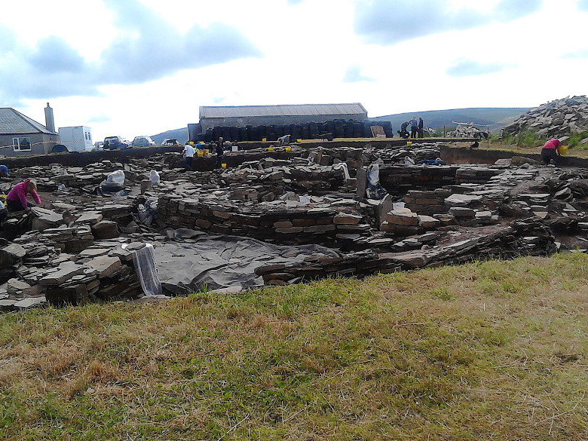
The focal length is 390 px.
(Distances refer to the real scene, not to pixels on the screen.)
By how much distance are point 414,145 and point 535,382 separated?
19.9 m

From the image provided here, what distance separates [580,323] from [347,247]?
11.5 ft

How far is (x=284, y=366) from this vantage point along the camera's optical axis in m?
2.91

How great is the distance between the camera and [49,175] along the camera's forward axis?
1574 centimetres

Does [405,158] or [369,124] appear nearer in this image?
[405,158]

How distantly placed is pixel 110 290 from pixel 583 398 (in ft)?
15.2

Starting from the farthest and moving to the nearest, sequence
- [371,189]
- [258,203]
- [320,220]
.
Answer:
[371,189] > [258,203] > [320,220]

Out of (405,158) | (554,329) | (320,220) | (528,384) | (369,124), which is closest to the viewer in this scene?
(528,384)

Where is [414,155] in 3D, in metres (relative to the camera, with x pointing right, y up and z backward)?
(5.54, 2.99, -17.80)

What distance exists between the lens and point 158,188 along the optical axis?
469 inches

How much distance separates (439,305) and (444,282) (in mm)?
719

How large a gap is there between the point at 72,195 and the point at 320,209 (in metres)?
9.88

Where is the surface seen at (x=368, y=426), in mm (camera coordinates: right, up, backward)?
(455, -1260, -2367)

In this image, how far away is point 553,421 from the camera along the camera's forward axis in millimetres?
2311

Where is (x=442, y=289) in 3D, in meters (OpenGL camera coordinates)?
(1.63, -0.76, -4.27)

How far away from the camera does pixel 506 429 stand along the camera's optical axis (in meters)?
2.28

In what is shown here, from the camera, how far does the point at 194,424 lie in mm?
2408

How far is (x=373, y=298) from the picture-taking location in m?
4.05

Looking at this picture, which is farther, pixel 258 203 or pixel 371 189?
pixel 371 189

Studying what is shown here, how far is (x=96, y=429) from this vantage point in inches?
94.1

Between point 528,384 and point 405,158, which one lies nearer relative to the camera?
point 528,384

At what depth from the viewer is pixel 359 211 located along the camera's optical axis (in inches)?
298

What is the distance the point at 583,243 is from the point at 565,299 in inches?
107
